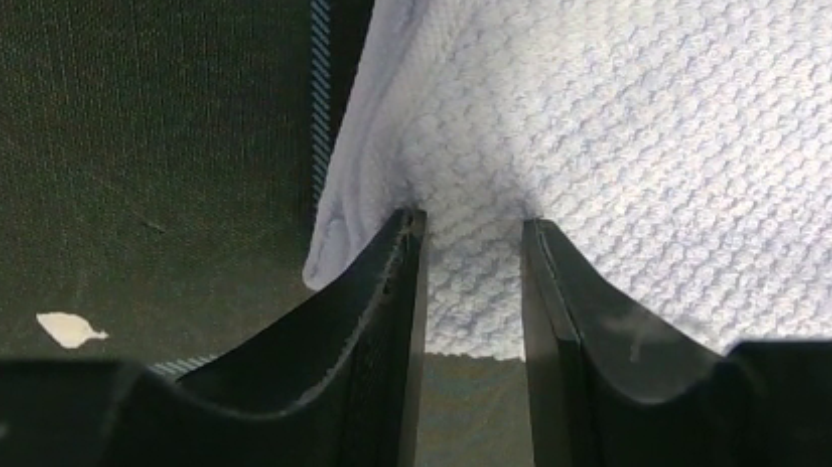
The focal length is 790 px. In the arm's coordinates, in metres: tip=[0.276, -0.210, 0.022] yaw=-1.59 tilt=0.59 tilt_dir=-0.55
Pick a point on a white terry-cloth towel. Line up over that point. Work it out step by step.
White terry-cloth towel: at (754, 1)
Where the gripper would land: (466, 230)
Error right in the picture ~ 0.059 m
Error up in the picture ~ 0.041 m
Picture right, in the arm's axes = (cos(yaw), sin(yaw)) = (cos(-1.59), sin(-1.59)) = (-0.019, -1.000)
Picture up, in the arm's axes = (-sin(yaw), cos(yaw)) = (1.000, -0.019)
Move = error right * picture right + error up * picture up = 0.059 * (-0.019, -1.000) + 0.041 * (1.000, -0.019) = (0.040, -0.060) m
Goal = tip + move = (0.276, -0.210) + (0.040, -0.060) = (0.316, -0.270) m
Distance to move = sqrt(0.040**2 + (-0.060)**2) = 0.072 m
Lined up before moving (within 0.02 m)? 0.072 >= 0.02, so no
